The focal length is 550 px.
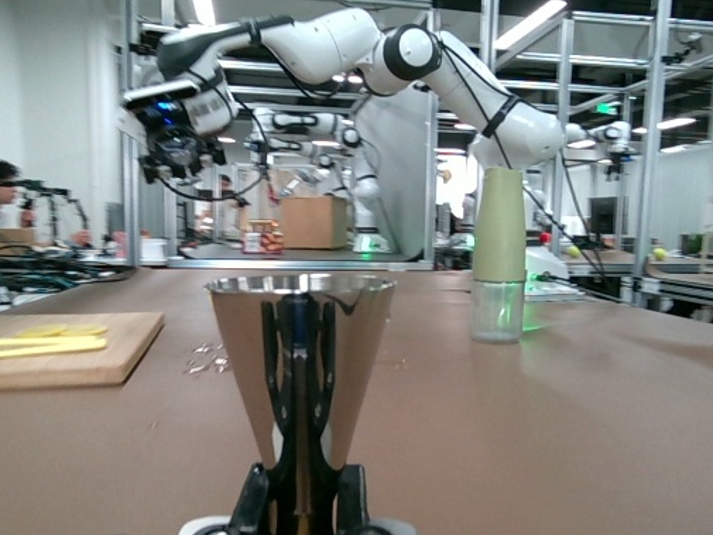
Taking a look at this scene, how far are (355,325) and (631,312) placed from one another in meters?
1.060

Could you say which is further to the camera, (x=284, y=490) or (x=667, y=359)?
(x=667, y=359)

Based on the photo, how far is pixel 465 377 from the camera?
564 millimetres

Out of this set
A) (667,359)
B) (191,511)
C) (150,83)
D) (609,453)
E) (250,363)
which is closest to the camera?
(250,363)

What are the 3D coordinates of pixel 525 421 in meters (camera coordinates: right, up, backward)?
(0.136, -0.124, -0.437)

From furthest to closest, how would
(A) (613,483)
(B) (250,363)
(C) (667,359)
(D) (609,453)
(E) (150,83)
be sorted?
1. (E) (150,83)
2. (C) (667,359)
3. (D) (609,453)
4. (A) (613,483)
5. (B) (250,363)

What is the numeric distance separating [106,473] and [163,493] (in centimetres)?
4.8

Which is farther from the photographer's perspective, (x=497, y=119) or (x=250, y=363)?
(x=497, y=119)

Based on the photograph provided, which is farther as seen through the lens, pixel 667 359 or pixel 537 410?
pixel 667 359

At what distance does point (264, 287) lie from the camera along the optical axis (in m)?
0.134

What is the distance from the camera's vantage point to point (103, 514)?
276 millimetres

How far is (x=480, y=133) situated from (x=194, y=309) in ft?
2.065

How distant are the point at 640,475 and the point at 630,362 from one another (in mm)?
333

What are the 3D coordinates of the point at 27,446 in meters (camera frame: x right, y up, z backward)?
(-0.224, -0.122, -0.358)

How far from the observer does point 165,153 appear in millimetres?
905

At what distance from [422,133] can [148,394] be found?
235.7cm

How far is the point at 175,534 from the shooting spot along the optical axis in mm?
262

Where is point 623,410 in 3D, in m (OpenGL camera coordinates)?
(0.230, -0.123, -0.472)

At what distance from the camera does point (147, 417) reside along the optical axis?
1.389 ft

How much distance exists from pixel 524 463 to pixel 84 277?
1.463 meters

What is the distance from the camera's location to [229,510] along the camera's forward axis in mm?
287

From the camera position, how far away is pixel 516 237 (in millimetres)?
734

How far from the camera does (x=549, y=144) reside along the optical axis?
1005 mm
